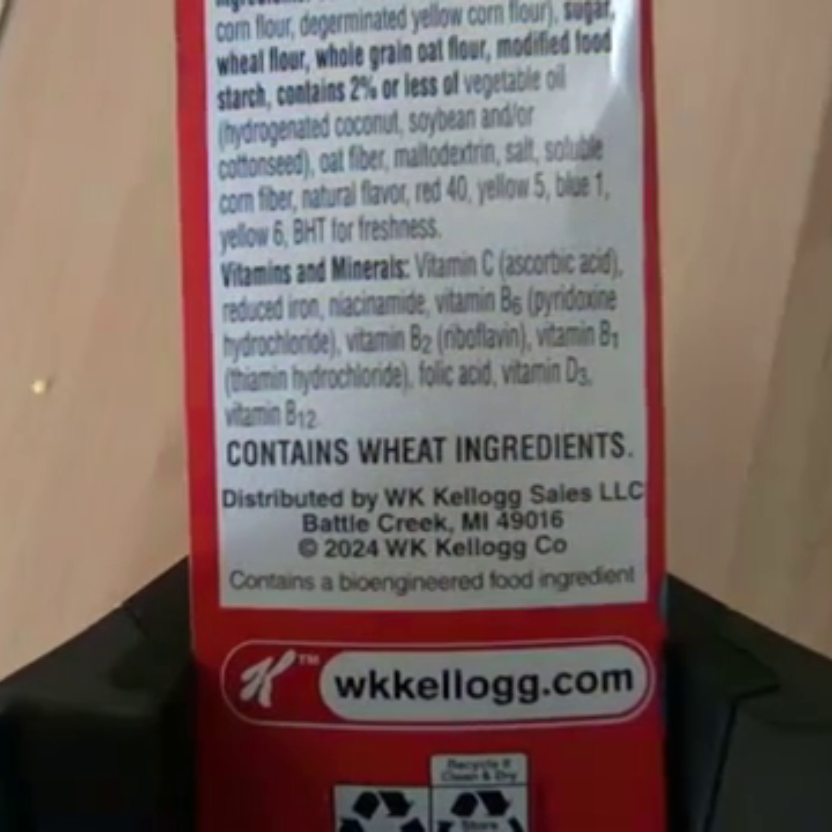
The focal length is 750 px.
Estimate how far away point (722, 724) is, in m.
0.062
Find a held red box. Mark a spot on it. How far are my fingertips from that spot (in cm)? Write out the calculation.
Where the fingertips would meet: at (412, 553), depth ≈ 11.0 cm
Held red box: at (424, 394), depth ≈ 6.6 cm
Ahead = object depth − fingertip depth = 6.6 − 11.0 = -4.4 cm
Right of the fingertips ≈ -0.3 cm
Down from the fingertips ≈ -2.2 cm
Distance = √(ahead² + right² + down²) = √((-4.4)² + (-0.3)² + (-2.2)²) = 4.9 cm
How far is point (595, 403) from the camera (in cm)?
6.5
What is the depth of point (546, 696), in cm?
6.4
